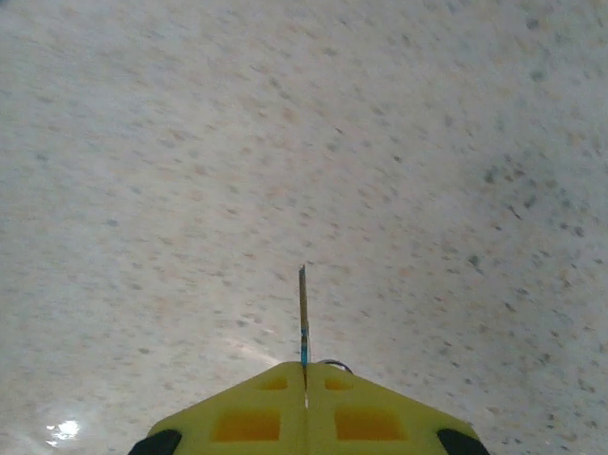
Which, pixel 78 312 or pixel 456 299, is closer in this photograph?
pixel 456 299

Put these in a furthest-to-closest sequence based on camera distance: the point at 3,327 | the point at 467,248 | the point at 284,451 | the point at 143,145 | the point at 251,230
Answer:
1. the point at 3,327
2. the point at 143,145
3. the point at 251,230
4. the point at 467,248
5. the point at 284,451

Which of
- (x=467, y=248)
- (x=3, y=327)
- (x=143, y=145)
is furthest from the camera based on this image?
(x=3, y=327)

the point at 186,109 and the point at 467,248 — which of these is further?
the point at 186,109

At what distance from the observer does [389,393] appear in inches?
2.98

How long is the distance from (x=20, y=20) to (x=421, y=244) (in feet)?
0.899

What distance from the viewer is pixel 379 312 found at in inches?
6.78

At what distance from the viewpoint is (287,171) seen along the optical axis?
0.185 metres

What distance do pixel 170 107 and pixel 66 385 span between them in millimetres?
193

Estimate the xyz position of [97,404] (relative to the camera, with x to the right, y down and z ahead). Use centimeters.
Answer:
(-12.7, 11.0, 25.3)

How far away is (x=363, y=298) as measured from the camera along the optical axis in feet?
0.573

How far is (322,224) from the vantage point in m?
0.180

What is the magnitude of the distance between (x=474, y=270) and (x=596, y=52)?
0.082 meters

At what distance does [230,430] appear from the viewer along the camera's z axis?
7.2cm

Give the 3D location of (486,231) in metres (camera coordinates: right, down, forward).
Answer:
(0.067, 0.001, 0.152)

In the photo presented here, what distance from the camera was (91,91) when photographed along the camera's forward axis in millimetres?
232

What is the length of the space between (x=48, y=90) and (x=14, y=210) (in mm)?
84

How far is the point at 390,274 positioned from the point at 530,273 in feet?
0.166

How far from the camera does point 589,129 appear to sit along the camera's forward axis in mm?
137

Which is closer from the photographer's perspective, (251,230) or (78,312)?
(251,230)

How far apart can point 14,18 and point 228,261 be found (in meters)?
0.212

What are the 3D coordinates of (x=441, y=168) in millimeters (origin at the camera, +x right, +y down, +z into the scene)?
(52, -22, 157)

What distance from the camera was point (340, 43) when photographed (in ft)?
0.557
